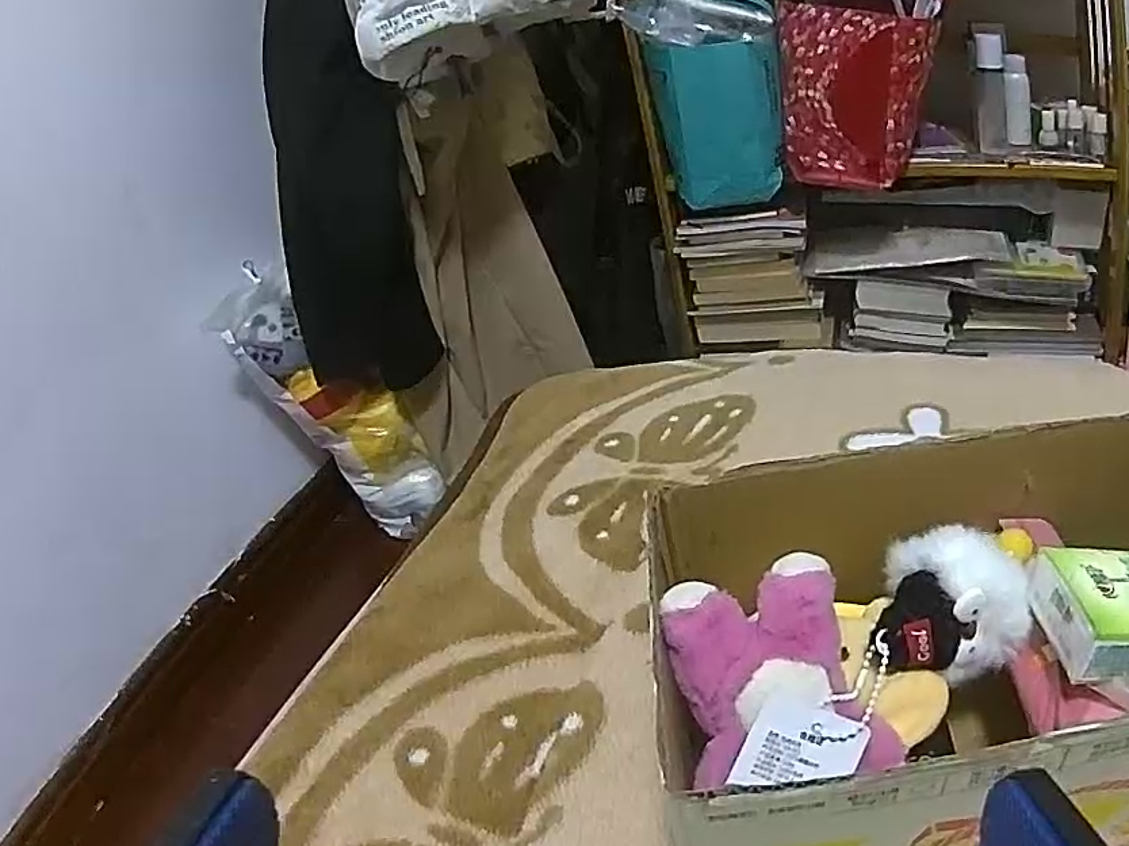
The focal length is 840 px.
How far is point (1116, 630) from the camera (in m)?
0.245
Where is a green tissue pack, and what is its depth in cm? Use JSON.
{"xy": [1118, 613], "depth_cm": 25.0}
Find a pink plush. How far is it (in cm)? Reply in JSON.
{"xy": [735, 663], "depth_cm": 28.4}
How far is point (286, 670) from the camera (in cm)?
119.0
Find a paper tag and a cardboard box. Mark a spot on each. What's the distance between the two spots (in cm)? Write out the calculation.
Paper tag: pixel (795, 742), depth: about 27.5 cm
Cardboard box: pixel (1118, 479), depth: about 33.5 cm
Offset across the image: about 19.2 cm
Depth offset = 33.5 - 27.5 = 6.0 cm
Distance = sqrt(offset across the image^2 + depth offset^2) = sqrt(19.2^2 + 6.0^2) = 20.1 cm
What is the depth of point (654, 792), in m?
0.357
